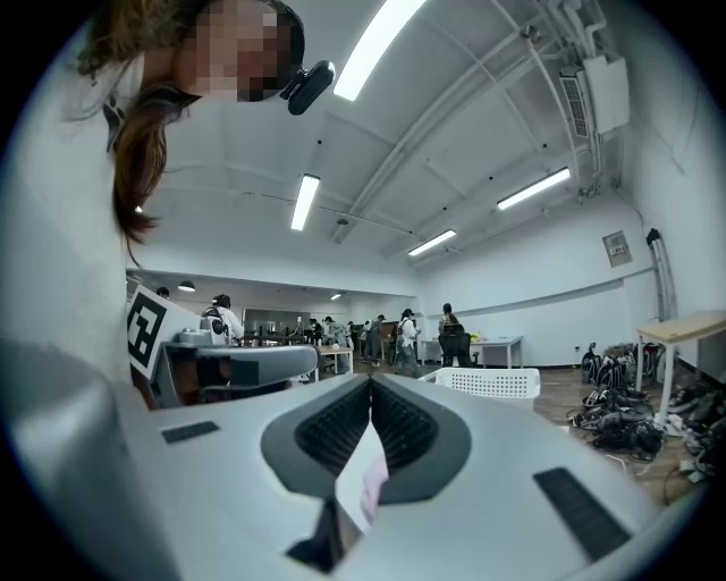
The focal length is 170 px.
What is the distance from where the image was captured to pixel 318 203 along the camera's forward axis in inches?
133.45

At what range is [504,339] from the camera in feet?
9.572

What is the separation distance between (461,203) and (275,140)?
11.772 feet

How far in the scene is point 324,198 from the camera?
3.239 metres

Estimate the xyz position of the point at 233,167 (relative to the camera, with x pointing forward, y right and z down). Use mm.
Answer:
(2153, -2345, -2148)

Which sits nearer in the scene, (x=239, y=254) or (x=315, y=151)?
(x=315, y=151)

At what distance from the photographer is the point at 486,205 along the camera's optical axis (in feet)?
9.732

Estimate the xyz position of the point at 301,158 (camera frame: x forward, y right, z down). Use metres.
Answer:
(2.291, -1.078, -2.153)

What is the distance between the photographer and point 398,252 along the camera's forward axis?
493.0 cm

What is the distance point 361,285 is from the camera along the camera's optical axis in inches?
188.90

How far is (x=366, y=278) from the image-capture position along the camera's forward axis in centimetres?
493.6

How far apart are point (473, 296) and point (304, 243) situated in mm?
4725

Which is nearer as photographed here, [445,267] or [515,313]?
[515,313]

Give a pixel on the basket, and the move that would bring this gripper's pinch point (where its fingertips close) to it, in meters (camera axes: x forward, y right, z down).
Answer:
(482, 381), offset (0.427, 0.446, 0.297)

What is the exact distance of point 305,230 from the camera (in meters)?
4.250

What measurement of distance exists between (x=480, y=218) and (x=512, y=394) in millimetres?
4158

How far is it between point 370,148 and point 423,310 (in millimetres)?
4897

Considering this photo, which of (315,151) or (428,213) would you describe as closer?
(315,151)
